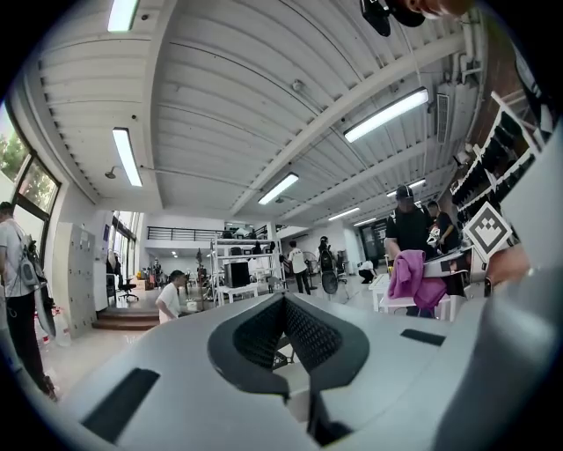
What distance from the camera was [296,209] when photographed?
4573mm

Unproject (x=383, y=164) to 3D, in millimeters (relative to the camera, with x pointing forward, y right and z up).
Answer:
(2440, 2336, 1418)

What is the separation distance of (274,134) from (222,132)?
2.468 ft

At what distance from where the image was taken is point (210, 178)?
244.0cm

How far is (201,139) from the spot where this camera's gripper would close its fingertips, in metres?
2.29

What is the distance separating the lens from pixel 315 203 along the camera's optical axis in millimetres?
4021

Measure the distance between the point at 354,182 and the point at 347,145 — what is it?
3.959 feet

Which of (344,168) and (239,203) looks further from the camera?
(239,203)

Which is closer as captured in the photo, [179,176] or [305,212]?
[179,176]

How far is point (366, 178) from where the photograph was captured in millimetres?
2797

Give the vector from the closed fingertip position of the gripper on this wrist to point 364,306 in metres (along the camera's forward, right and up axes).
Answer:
(2.099, 1.676, -1.574)

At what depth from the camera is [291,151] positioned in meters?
1.92

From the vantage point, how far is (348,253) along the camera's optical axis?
5.13 meters

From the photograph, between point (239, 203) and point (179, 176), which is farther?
point (239, 203)

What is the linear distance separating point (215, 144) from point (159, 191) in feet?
5.79

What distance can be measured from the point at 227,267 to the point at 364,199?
499.9cm

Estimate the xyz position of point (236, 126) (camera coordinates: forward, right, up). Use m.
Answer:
(1.514, -0.622, 1.364)

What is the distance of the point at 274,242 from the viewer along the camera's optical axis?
4.00m

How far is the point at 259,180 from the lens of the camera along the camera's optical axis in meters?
2.63

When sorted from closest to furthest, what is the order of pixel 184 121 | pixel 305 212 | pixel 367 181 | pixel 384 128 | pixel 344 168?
pixel 184 121
pixel 384 128
pixel 344 168
pixel 367 181
pixel 305 212

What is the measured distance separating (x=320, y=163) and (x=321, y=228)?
3.82m

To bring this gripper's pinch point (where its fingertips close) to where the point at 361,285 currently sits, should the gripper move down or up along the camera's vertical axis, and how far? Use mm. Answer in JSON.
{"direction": "down", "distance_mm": 1864}

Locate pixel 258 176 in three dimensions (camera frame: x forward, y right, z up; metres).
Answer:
(2.672, -0.496, 1.043)

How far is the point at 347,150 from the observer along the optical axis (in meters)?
2.17

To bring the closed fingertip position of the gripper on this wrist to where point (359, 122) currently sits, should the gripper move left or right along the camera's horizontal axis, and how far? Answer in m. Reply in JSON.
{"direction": "right", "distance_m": 0.951}

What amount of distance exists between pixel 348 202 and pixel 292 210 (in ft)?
6.97

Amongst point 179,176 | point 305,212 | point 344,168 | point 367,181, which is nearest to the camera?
point 179,176
